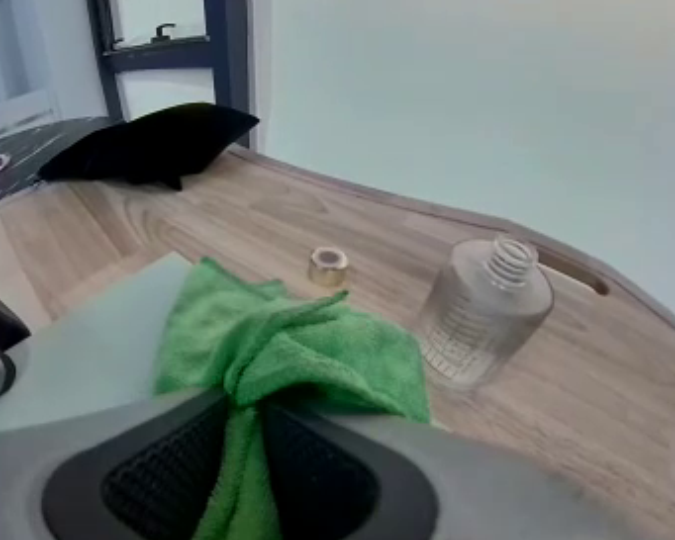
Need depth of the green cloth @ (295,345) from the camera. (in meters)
0.109 m, roughly.
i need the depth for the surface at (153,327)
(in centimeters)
I'd estimate 12.8 cm.
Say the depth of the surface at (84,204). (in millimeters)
288 mm.
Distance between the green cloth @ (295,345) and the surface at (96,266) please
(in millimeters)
Just about 237 mm.
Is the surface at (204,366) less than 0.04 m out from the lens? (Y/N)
N
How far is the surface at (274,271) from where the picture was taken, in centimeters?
About 25.5 cm from the camera.
